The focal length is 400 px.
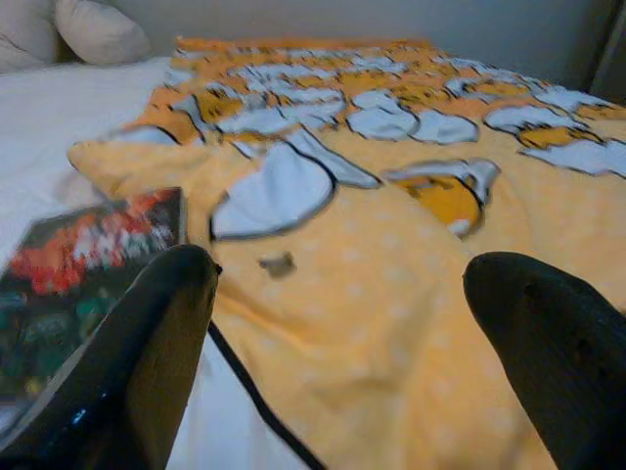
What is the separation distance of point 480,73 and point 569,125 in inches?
14.46

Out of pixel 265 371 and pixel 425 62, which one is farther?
pixel 425 62

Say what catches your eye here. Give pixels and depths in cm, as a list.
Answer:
- book (89, 263): 30.4 cm
- blanket (392, 294): 23.6 cm

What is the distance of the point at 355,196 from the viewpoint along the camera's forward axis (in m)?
0.300

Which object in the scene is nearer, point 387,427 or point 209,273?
point 209,273

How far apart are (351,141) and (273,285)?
316 mm

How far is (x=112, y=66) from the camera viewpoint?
3.341ft

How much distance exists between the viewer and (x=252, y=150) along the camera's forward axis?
41.7 centimetres

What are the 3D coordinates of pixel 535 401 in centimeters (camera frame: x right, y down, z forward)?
(4.5, 3.3, 7.9)

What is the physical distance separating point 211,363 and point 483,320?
0.566 ft

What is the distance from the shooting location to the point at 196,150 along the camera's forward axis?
0.420 metres

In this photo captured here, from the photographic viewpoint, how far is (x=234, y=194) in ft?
1.000

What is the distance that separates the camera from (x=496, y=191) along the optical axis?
39.2cm

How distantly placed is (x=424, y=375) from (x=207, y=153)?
30.9 centimetres

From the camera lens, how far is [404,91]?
73.5cm

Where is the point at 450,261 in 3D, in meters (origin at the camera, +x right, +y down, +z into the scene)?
(0.088, 0.018, 0.252)

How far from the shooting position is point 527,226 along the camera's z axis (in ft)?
1.129

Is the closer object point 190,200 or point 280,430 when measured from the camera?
point 280,430
